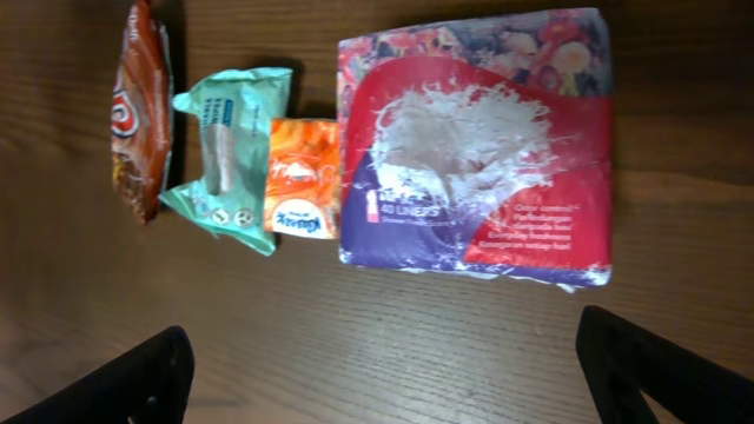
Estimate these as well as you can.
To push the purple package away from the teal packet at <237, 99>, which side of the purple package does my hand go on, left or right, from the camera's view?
Left.
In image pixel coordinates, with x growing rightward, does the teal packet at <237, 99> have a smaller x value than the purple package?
Yes.
